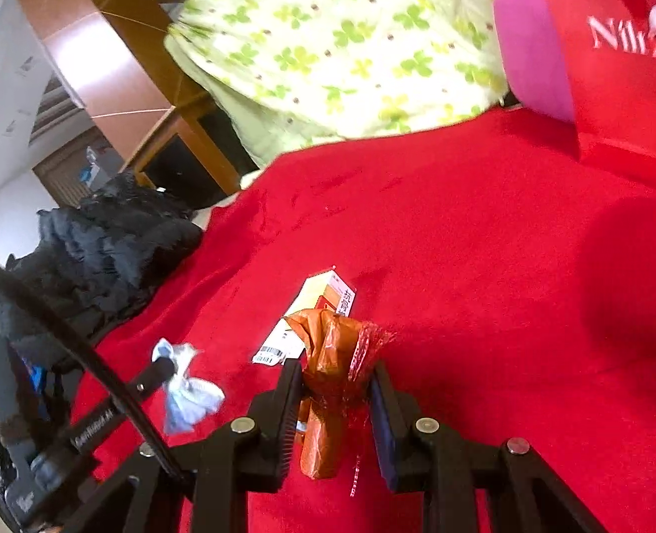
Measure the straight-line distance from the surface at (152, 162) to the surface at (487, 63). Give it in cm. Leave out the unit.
115.9

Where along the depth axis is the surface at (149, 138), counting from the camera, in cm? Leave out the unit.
90.1

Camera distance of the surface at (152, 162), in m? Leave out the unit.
0.987

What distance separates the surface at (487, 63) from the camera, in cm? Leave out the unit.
60.8

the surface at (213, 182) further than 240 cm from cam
Nope

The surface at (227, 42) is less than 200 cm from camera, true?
Yep

